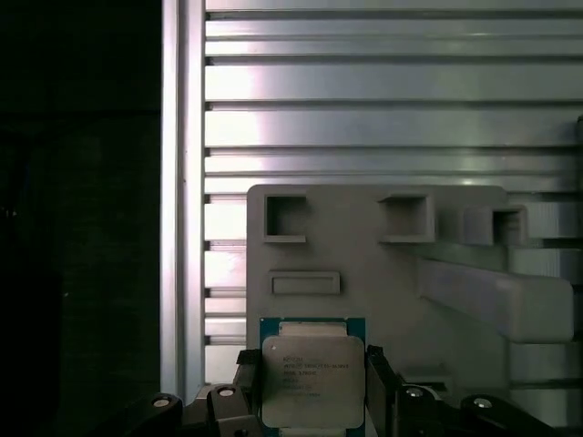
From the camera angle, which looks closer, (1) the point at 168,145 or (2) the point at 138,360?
(1) the point at 168,145

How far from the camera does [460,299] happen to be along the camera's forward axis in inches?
8.93

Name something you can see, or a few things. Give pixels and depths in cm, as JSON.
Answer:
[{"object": "cpu", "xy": [311, 381], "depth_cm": 14.8}, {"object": "grey fixture", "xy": [383, 264], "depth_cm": 29.8}, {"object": "rail", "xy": [183, 182], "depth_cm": 30.8}]

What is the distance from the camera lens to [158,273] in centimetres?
112.1

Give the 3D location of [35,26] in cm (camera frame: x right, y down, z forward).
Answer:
(-81.6, -62.9, 115.1)

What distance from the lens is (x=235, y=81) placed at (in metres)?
0.310

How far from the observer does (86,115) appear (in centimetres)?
114.0

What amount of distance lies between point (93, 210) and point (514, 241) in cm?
117.2

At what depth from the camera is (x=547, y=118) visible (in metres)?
0.308

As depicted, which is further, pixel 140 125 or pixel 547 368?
pixel 140 125

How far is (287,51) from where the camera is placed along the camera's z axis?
31.1 cm

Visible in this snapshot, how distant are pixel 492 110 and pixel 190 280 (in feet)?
0.972

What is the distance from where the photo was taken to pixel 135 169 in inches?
44.75

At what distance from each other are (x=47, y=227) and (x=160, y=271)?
1059 mm

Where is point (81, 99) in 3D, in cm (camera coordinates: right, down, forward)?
(-66.3, -39.0, 114.0)

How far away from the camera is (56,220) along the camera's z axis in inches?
44.68

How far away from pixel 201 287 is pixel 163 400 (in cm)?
20.4
